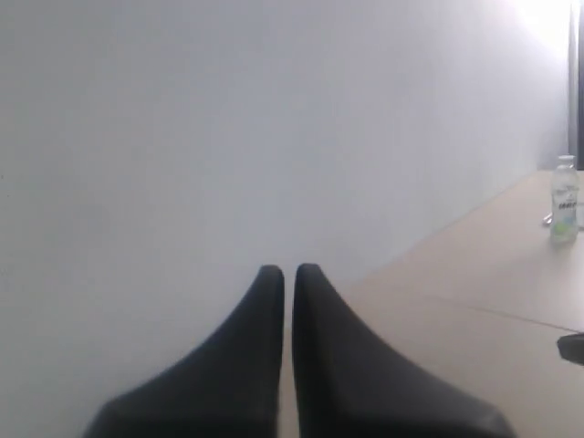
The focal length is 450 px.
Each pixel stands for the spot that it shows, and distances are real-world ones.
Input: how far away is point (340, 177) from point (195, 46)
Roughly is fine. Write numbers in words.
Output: forty-five centimetres
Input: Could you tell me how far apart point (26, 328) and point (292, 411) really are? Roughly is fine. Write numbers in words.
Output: forty-two centimetres
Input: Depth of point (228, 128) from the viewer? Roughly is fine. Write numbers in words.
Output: eighty-two centimetres
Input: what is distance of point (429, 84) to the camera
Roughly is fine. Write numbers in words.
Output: one hundred thirty-one centimetres
